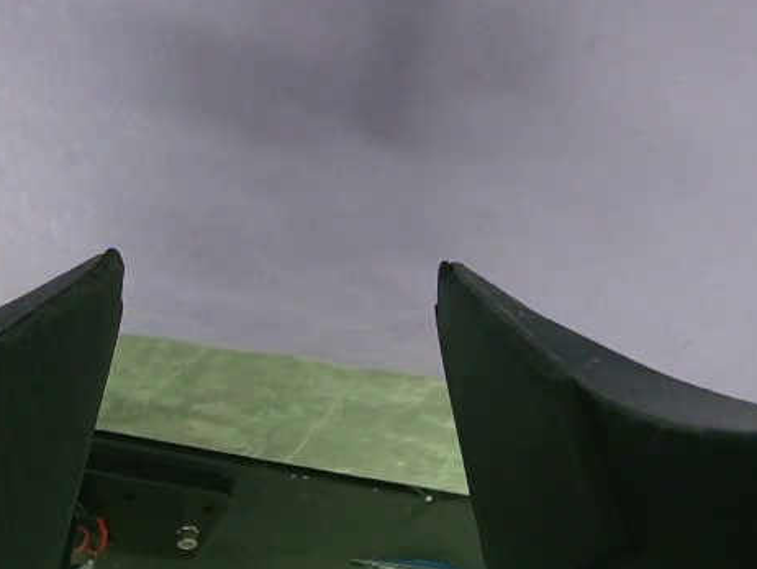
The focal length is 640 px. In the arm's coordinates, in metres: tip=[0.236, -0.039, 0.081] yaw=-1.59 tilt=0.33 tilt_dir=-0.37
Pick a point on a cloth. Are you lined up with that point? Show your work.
Cloth: pixel (294, 51)
Where the gripper would land: (262, 128)
Offset right in the image: about 0.010 m
Offset up in the image: about 0.026 m
Image right, in the arm's axes = (cos(yaw), sin(yaw)) = (cos(-1.59), sin(-1.59)) = (-0.019, -1.000)
Image up, in the arm's axes = (-sin(yaw), cos(yaw)) = (1.000, -0.019)
Move = offset right * image right + offset up * image up = 0.010 * (-0.019, -1.000) + 0.026 * (1.000, -0.019) = (0.026, -0.010) m
Goal = tip + move = (0.236, -0.039) + (0.026, -0.010) = (0.262, -0.049) m
Distance to move = sqrt(0.026^2 + (-0.010)^2) = 0.028 m
Lined up (within 0.02 m)? 0.028 >= 0.02, so no
